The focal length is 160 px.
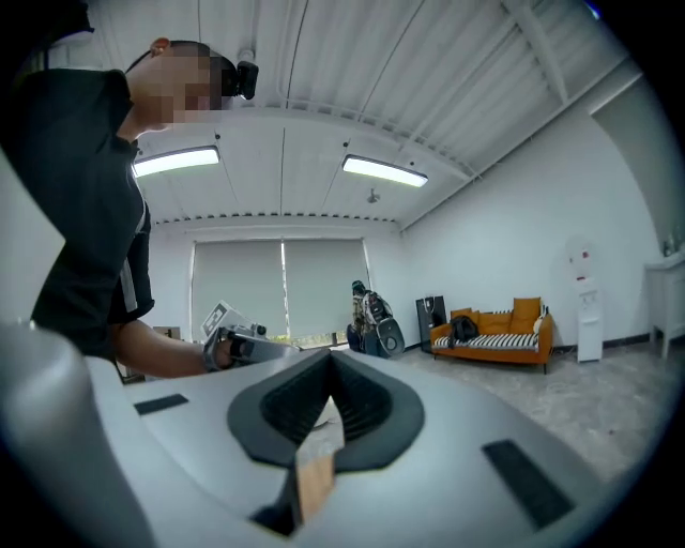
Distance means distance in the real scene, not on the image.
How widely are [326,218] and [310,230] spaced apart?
1.362ft

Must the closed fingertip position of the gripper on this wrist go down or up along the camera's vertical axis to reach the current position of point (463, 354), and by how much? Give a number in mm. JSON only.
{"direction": "down", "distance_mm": 1109}

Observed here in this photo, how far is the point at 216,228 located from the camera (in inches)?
103.67

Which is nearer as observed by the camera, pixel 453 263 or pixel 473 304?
pixel 473 304

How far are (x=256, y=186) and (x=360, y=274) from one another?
8.409 feet

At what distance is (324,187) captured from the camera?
93.38 inches

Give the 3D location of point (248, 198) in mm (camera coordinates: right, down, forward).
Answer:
(-1360, -1224, 2328)

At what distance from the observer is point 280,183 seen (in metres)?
2.145

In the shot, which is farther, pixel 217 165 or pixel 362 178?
pixel 362 178

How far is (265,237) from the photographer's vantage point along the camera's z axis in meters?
3.036

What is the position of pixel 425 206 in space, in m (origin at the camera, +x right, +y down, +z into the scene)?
(1.910, -1.391, 2.917)

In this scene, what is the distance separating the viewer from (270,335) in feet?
8.944

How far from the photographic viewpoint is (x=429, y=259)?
3.107m

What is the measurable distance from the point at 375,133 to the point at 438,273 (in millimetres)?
2732

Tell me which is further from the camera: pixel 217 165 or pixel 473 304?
pixel 473 304

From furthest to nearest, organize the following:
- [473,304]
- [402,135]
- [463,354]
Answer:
1. [473,304]
2. [463,354]
3. [402,135]

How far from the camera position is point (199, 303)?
248.6 centimetres

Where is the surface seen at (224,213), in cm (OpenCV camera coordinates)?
(-199.6, -111.1, 256.4)

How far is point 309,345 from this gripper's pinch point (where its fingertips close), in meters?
3.103

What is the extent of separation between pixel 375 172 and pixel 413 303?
115.75 inches

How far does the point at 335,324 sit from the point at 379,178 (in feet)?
8.887

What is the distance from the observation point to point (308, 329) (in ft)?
9.636

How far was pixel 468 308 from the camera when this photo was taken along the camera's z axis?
7.402 ft

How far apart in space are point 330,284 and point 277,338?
1444 millimetres

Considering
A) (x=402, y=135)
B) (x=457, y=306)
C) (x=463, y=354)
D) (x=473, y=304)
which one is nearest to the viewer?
(x=402, y=135)

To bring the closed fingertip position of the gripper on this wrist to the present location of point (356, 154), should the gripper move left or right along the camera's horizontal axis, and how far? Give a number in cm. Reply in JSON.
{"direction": "right", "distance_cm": 32.0}

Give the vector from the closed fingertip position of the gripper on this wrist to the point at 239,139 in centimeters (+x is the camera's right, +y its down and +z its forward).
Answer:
(-101.1, -152.0, 121.1)
